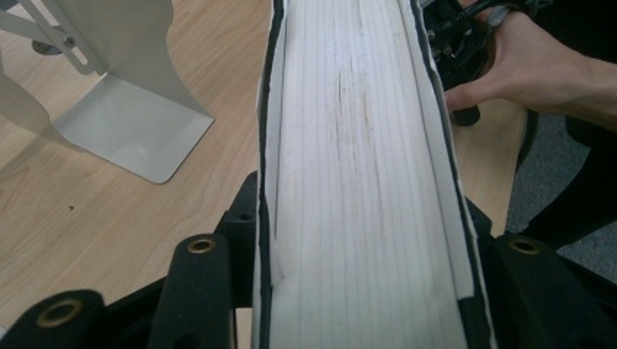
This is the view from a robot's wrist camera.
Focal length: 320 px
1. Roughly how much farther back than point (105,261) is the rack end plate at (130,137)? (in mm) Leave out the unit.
49
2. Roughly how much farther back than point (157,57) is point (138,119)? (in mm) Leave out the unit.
41
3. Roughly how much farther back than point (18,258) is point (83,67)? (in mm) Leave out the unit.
59
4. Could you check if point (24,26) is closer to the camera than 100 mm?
No.
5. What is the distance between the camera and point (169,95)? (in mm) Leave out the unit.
314
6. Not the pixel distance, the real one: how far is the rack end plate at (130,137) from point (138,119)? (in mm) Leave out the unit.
21
